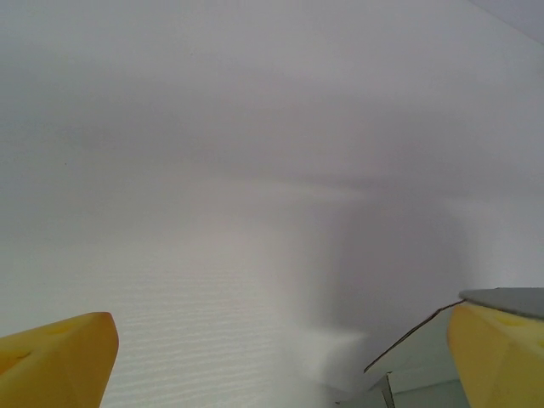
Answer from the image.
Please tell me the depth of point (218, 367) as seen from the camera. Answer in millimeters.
209 mm, roughly.
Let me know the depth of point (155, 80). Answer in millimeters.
Approximately 238 mm.
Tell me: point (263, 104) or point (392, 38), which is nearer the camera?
Pretty sure it's point (263, 104).
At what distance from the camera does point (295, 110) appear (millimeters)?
I'd say 296 mm.
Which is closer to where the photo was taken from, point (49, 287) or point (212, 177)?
It's point (49, 287).
